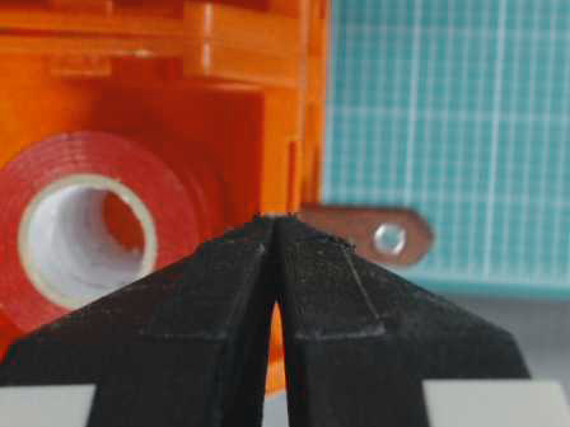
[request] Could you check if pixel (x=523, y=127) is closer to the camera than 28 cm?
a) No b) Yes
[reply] a) No
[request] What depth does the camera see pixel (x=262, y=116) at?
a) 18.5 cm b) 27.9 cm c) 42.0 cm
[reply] b) 27.9 cm
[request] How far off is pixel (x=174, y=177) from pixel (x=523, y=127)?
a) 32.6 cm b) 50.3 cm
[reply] a) 32.6 cm
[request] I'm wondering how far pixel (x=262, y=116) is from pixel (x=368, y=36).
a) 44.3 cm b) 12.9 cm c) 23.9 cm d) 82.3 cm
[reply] c) 23.9 cm
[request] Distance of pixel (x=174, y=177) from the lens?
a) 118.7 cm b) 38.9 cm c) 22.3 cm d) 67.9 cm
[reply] c) 22.3 cm
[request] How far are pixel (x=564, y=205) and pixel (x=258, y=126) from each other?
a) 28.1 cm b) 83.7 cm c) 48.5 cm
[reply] a) 28.1 cm
